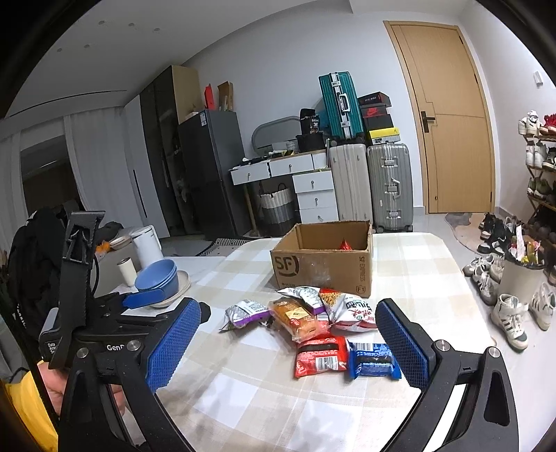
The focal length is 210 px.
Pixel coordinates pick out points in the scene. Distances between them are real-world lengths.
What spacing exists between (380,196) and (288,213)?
95.3 centimetres

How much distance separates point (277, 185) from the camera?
225.5cm

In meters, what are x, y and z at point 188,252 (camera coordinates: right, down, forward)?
(-1.207, 0.143, 2.408)

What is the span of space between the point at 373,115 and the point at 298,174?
934mm

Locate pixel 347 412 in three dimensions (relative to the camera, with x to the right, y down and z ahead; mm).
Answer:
(77, 219, 200)

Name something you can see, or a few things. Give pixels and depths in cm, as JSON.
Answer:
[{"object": "small blue packet", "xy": [372, 354], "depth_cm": 25.0}]

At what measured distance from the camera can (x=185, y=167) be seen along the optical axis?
8.062 ft

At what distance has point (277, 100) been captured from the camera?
216.2cm

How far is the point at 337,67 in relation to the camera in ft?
5.731

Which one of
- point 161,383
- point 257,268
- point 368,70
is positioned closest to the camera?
point 161,383

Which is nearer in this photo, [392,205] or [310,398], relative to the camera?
[310,398]

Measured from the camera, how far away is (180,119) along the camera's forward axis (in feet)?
7.290

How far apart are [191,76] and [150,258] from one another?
284.6 cm

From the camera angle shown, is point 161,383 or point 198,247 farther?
point 198,247

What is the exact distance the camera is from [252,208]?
2429 millimetres

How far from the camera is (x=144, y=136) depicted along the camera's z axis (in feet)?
8.314

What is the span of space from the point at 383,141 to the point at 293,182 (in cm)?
97.8

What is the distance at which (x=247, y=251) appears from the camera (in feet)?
2.603
